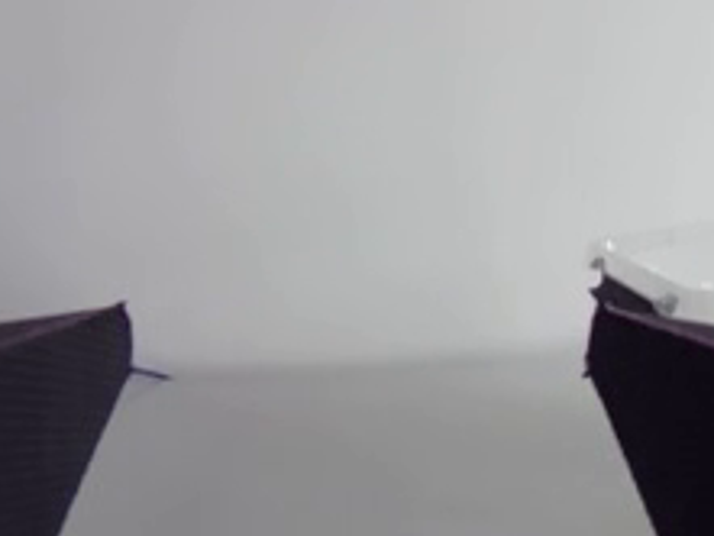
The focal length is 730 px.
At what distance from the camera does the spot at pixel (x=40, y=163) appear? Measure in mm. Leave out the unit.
831

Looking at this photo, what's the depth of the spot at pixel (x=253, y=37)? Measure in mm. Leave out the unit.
776

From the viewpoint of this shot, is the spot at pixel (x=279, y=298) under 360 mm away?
no

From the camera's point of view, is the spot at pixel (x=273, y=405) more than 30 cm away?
yes

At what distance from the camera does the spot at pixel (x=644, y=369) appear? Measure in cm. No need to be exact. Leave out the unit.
9

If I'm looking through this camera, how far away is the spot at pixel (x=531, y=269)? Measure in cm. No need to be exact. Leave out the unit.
81

